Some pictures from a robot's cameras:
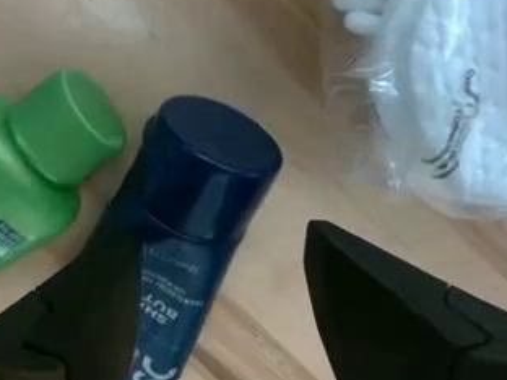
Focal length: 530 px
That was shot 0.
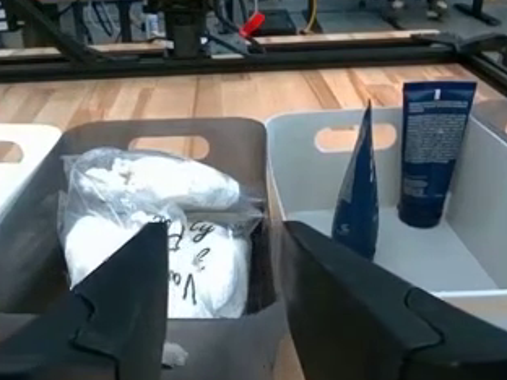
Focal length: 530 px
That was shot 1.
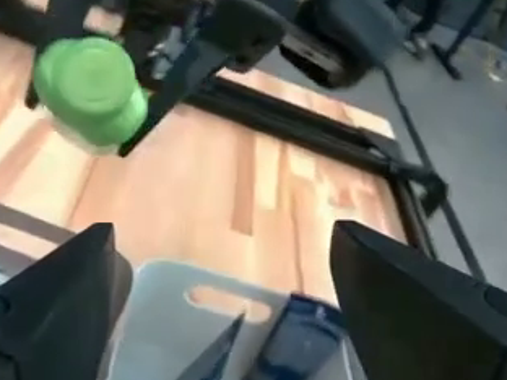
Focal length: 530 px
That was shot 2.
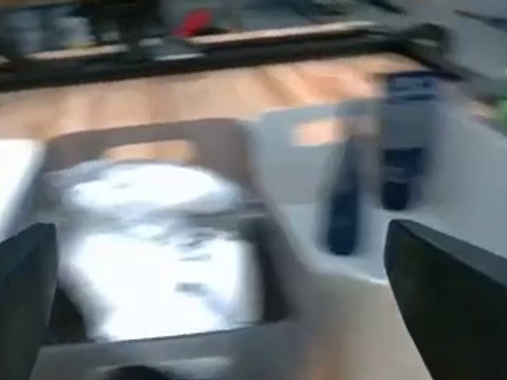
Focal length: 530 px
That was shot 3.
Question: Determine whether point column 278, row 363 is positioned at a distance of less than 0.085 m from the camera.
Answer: no

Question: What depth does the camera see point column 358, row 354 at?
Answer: That's 0.248 m.

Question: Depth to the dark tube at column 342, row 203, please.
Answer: Roughly 0.342 m.

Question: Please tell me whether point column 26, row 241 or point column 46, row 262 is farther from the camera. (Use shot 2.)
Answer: Point column 26, row 241 is the more distant one.

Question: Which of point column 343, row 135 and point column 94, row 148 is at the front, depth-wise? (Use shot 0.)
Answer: Point column 94, row 148 sits closer.

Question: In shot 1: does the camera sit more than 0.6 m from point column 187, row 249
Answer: no

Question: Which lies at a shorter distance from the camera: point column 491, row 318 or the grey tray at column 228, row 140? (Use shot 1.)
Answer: That's point column 491, row 318.

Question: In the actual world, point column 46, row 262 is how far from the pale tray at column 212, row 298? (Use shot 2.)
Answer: ~0.274 m

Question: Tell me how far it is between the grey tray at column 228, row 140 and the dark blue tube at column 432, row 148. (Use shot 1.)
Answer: 0.135 m or so.

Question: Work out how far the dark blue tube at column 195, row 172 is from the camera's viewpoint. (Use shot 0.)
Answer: Roughly 0.102 m from the viewpoint.

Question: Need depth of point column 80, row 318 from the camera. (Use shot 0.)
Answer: Maybe 0.066 m.

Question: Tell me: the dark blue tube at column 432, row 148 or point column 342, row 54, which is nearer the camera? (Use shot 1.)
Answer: Should be the dark blue tube at column 432, row 148.

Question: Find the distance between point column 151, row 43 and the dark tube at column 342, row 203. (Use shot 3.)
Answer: approx 0.448 m

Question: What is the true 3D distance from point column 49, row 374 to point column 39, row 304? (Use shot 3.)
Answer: My estimate is 0.113 m.

